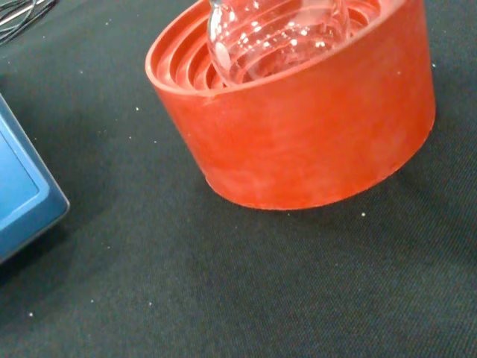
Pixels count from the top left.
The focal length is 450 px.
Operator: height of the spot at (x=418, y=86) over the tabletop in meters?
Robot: 0.022
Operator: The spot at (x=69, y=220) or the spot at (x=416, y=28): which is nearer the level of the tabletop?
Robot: spot at (x=69, y=220)
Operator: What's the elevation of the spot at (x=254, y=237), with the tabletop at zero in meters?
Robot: 0.000
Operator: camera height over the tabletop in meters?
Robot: 0.112
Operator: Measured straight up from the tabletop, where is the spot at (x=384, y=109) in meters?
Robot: 0.026
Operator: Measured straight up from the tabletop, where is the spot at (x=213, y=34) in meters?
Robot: 0.049
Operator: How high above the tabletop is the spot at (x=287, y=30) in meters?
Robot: 0.044
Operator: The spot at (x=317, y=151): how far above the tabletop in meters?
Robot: 0.023
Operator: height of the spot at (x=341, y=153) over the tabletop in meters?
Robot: 0.019
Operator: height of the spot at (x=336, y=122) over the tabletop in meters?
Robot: 0.031
